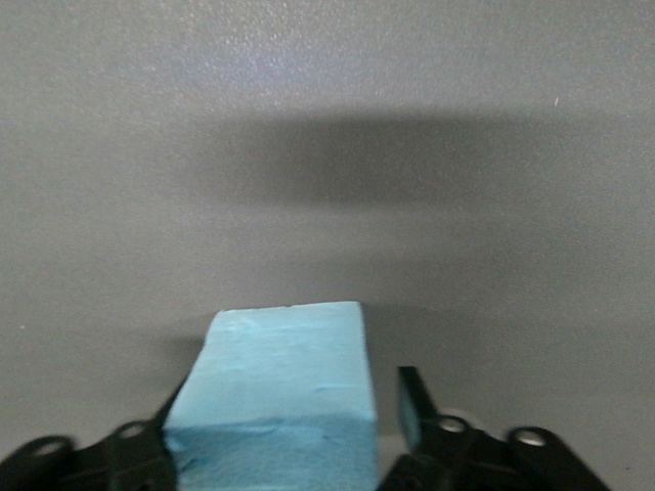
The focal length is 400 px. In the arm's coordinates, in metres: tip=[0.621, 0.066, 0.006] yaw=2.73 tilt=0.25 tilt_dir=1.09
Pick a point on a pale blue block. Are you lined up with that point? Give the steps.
Pale blue block: at (271, 413)
Where the gripper would land: (307, 385)
Gap right in the image ≈ -0.004 m
Gap up in the image ≈ 0.037 m, after correcting for the viewing angle (in raw pixels, the point is below the landing spot)
Image right, in the arm's axes = (cos(yaw), sin(yaw)) = (cos(2.73), sin(2.73)) = (-0.916, 0.400)
Image up, in the arm's axes = (-sin(yaw), cos(yaw)) = (-0.400, -0.916)
Move = gap right × image right + gap up × image up = -0.004 × (-0.916, 0.400) + 0.037 × (-0.400, -0.916) = (-0.011, -0.035) m
New position = tip + move = (0.621, 0.066) + (-0.011, -0.035) = (0.610, 0.031) m
Distance to move = √((-0.011)² + (-0.035)²) = 0.037 m
Lined up (within 0.02 m)? 0.037 ≥ 0.02, so no
